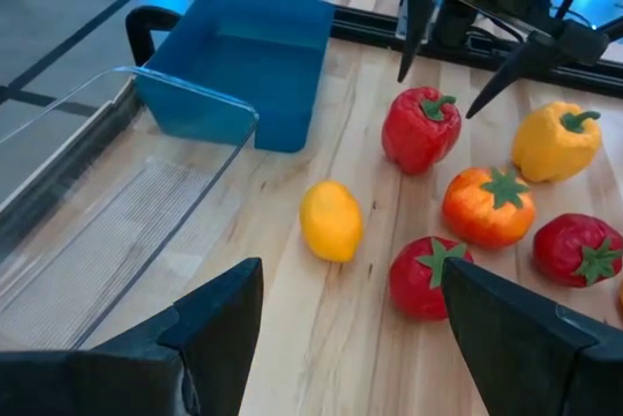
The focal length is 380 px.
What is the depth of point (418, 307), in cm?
28.6
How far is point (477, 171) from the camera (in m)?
0.350
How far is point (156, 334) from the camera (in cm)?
6.4
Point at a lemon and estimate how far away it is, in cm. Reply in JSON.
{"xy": [330, 220], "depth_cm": 31.7}
